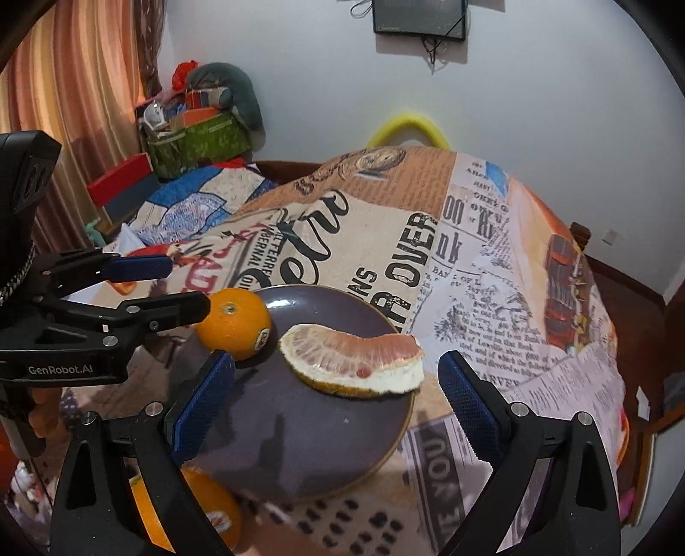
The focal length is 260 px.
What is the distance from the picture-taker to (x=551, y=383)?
0.171 meters

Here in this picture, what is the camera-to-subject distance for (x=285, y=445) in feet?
0.523

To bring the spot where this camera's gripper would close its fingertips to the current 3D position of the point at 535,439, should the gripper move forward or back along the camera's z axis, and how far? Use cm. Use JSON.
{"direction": "back", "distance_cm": 8.1}

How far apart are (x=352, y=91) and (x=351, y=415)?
4.467 ft

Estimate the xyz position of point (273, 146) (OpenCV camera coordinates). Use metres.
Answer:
(-0.382, -0.849, 1.460)

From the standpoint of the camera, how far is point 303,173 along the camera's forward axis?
789 millimetres

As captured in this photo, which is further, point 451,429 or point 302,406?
point 302,406

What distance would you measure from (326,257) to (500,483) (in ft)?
0.957

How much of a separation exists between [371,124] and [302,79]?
448 millimetres

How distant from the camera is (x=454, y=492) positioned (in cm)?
12.4

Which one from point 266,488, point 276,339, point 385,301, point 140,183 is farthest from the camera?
point 140,183

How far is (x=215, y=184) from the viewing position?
32.19 inches

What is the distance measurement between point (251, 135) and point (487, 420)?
5.878 feet

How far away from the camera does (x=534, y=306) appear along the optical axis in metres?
0.241

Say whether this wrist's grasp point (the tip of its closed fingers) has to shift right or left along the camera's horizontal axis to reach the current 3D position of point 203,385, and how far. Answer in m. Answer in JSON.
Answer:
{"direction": "left", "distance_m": 0.048}

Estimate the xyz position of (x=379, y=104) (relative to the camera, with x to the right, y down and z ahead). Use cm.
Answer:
(21.3, -86.6, 105.4)

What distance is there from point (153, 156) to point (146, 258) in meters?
1.687

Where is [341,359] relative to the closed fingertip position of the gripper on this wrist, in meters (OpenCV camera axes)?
(0.003, 0.019, 0.057)

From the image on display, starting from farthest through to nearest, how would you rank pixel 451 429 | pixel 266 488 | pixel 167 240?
1. pixel 167 240
2. pixel 451 429
3. pixel 266 488

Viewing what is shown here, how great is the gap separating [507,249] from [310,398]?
325mm

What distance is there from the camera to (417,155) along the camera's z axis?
42.9cm

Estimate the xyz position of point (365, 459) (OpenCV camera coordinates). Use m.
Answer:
(0.019, 0.112, 0.142)

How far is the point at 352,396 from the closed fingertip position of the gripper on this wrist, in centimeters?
6.7

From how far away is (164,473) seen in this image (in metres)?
0.041

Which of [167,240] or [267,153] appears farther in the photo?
[267,153]

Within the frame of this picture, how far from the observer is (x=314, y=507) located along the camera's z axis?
0.128 metres
